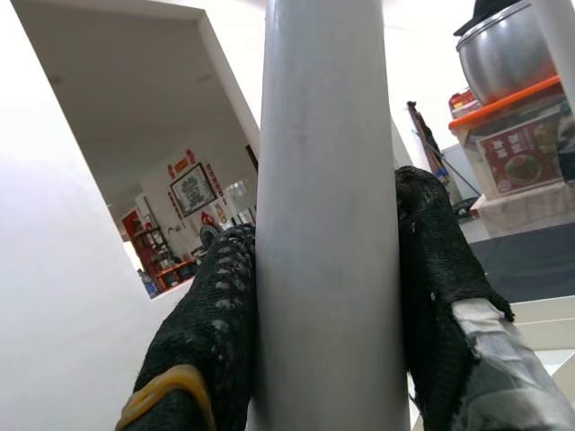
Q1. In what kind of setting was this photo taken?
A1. Inside a home

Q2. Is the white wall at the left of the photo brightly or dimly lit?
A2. Brightly lit

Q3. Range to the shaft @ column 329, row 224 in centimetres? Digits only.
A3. 6.8

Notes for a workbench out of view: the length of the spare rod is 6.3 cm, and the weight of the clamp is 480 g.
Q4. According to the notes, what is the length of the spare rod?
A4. 6.3 cm

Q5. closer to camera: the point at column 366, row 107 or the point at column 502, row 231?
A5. point at column 366, row 107

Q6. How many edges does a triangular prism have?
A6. Nine

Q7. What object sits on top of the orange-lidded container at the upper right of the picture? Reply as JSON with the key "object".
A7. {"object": "metal bowl or pot"}

